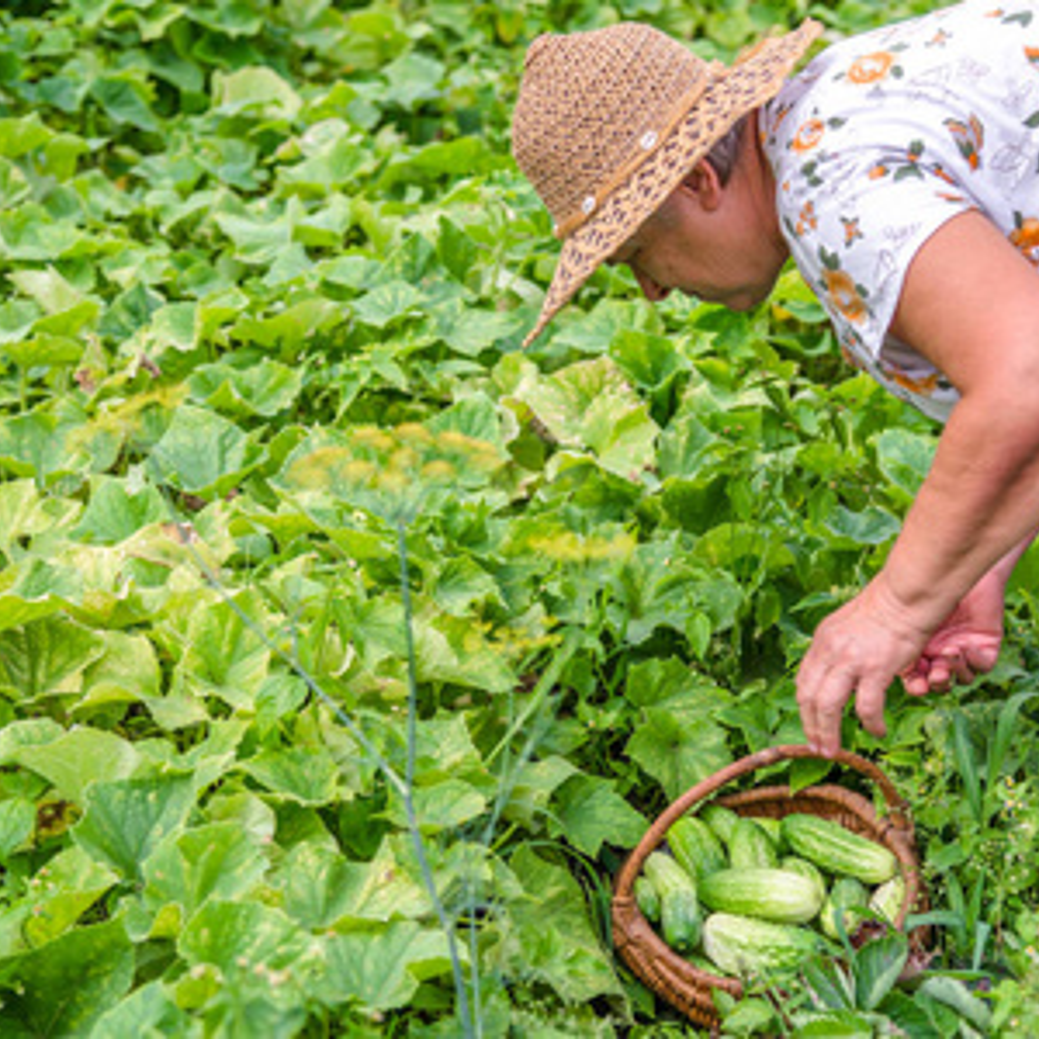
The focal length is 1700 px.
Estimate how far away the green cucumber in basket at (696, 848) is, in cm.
253.1
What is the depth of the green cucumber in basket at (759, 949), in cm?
238.1
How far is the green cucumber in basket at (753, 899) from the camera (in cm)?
243.4
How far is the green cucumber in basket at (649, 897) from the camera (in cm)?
247.7
